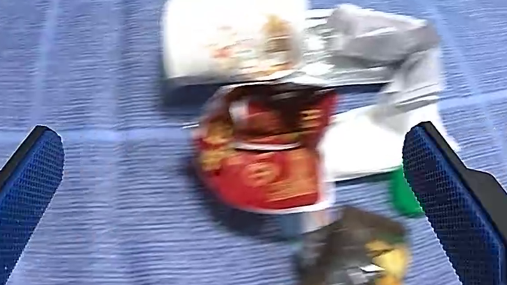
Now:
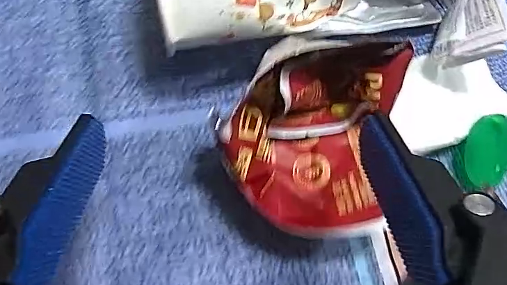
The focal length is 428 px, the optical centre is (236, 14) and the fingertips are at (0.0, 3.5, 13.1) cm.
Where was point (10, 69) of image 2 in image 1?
[69, 91]
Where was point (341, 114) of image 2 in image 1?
[292, 139]
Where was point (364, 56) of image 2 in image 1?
[301, 96]
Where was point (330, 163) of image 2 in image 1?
[279, 169]
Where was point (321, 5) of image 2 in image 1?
[278, 61]
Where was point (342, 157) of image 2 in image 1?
[288, 166]
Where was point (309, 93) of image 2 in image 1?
[260, 118]
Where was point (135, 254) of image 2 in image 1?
[133, 215]
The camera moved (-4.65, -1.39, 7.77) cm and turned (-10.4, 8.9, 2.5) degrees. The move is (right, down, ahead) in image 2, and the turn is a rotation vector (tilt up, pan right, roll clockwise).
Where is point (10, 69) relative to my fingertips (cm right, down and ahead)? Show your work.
In image 1: (69, 91)
Lens distortion: significant, but it mostly cancels in the depth
Corrected for the turn = (69, 91) rotated by (10.4, -8.9, -2.5) degrees = (-7, 24)
Disparity in y = 24 - 69 = -45 px
Pixels from centre = 24 - 14 = 10 px
Depth = (focal length × move down - pixels from centre × move ahead) / disparity = (428 × (-1.39) - 10 × 7.77) / (-45) = (-594.92 - 77.7) / (-45) = -672.62 / (-45) = 14.9 cm
Right of the camera ≈ -8.8 cm
Down from the camera ≈ 2.2 cm
From the fingertips = (right, down, depth) - fingertips = (-8.8, 2.2, 14.9) - (0.0, 3.5, 13.1) = (-8.8, -1.3, 1.8) cm
Would closing now pinch that exact spot? no
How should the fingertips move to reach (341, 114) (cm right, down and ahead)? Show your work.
In image 1: (292, 139)
Lens distortion: small
Corrected for the turn = (292, 139) rotated by (10.4, -8.9, -2.5) degrees = (228, 56)
Disparity in x = 228 - 341 = -113 px
Pixels from centre = 228 - 236 = -8 px
Depth = (focal length × move right - pixels from centre × move ahead) / disparity = (428 × (-4.65) - (-8) × 7.77) / (-113) = (-1990.2 - (-62.16)) / (-113) = -1928.04 / (-113) = 17.1 cm
Right of the camera ≈ 4.4 cm
Down from the camera ≈ 4.2 cm
From the fingertips = (right, down, depth) - fingertips = (4.4, 4.2, 17.1) - (0.0, 3.5, 13.1) = (4.4, 0.7, 4.0) cm
Would closing now pinch that exact spot? no
